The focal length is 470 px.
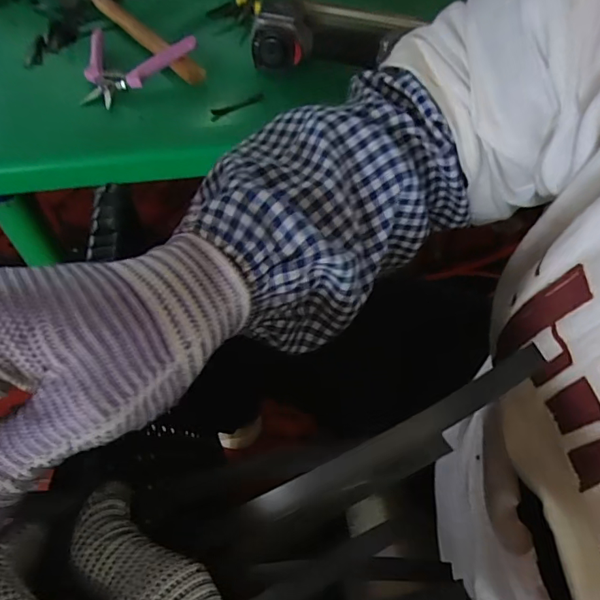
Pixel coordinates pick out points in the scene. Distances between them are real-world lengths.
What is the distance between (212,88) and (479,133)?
0.420m

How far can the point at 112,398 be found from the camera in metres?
0.156

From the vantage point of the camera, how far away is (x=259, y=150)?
0.254 metres

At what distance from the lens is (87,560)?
0.534ft

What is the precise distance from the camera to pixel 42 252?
66.9 centimetres

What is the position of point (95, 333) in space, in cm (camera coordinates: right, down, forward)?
(-6.7, 1.1, 15.7)

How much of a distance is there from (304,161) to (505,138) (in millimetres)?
105

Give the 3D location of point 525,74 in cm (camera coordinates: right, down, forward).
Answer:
(10.7, -10.7, 22.6)

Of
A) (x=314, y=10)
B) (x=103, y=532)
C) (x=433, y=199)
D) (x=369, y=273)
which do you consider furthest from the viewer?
(x=314, y=10)

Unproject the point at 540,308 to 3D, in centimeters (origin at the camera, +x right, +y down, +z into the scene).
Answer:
(11.7, 0.4, 23.1)

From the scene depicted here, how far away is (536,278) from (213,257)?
157 millimetres

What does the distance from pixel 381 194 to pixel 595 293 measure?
0.106m

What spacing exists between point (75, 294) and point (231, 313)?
6.0 centimetres

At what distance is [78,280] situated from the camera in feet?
0.549

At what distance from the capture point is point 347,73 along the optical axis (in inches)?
22.89

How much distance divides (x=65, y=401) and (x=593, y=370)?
0.206 meters

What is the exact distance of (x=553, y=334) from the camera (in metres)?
0.221

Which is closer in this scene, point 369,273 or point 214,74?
point 369,273

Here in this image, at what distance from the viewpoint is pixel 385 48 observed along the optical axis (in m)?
0.571

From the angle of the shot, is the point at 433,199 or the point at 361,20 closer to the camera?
the point at 433,199

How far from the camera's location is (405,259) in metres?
0.287

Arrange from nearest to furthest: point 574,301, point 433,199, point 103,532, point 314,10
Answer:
point 103,532
point 574,301
point 433,199
point 314,10

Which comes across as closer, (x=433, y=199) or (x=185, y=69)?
(x=433, y=199)
